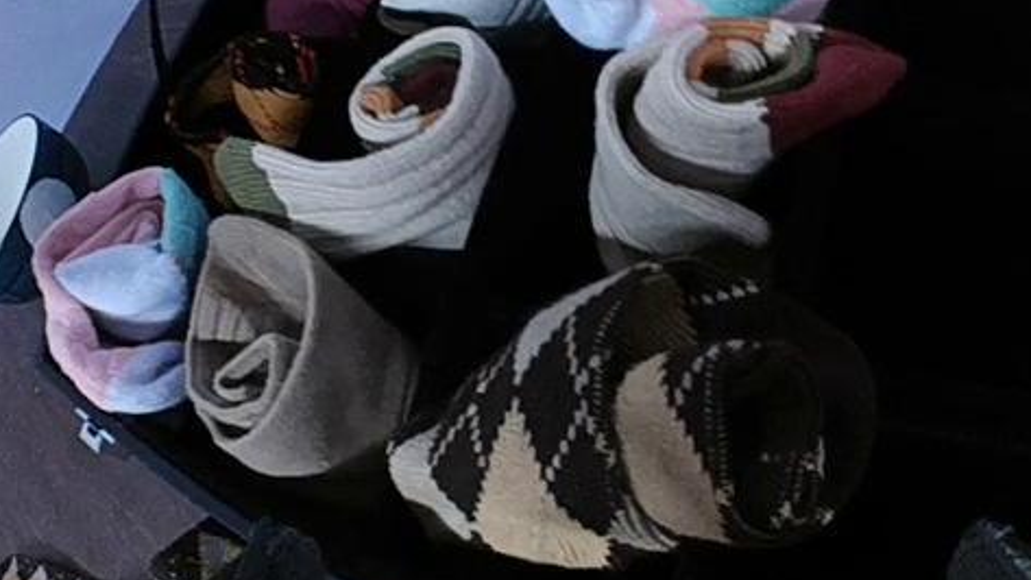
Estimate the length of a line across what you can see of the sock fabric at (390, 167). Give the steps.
Real size ≈ 7.3 cm
Opposite edges: (286, 226), (513, 100)
Size in pixels = √((513 - 286)² + (226 - 100)²) = 260 px
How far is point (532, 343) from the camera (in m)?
0.155
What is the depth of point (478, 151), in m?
0.196
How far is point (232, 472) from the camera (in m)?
0.186
